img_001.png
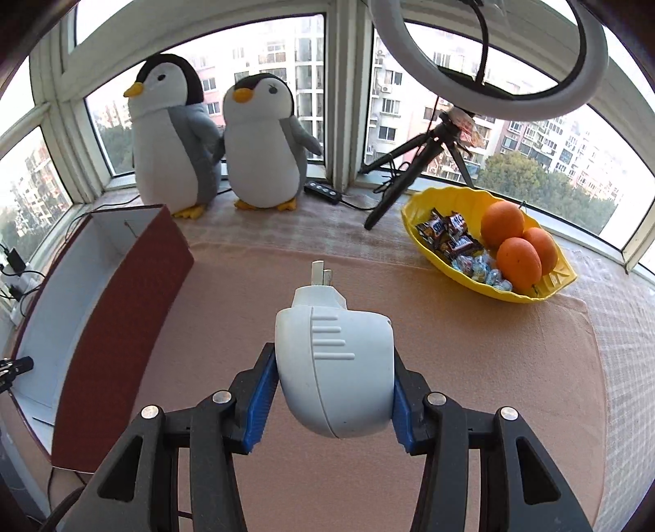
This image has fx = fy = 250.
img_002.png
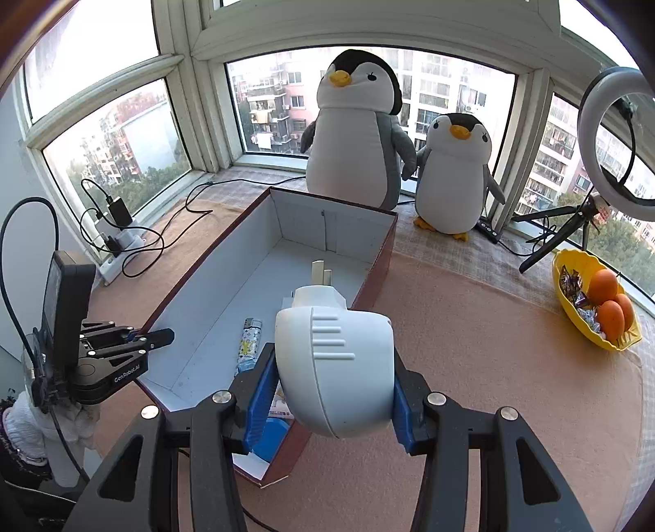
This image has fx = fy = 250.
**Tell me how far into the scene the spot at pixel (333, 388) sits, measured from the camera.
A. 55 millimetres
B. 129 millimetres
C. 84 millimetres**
C.

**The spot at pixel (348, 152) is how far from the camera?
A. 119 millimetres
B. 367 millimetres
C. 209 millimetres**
B.

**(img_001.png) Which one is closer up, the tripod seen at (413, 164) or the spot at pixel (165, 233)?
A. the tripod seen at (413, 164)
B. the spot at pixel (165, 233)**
B.

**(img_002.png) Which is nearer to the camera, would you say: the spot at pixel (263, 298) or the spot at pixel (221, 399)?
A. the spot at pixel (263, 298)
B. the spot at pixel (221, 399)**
B.

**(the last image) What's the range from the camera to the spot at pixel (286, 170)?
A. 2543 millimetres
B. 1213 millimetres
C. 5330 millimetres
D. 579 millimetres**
D.

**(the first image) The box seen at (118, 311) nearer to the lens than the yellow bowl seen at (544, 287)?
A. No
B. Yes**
B.

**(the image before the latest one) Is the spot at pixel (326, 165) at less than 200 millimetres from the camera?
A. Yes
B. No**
B.

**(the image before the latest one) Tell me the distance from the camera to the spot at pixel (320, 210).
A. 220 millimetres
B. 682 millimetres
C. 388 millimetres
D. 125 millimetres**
C.

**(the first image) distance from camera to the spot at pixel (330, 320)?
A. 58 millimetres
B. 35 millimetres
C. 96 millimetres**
C.

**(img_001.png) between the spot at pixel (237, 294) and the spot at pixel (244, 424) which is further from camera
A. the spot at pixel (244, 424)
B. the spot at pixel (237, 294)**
B.

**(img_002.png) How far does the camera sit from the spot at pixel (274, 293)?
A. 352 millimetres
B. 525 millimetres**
A.

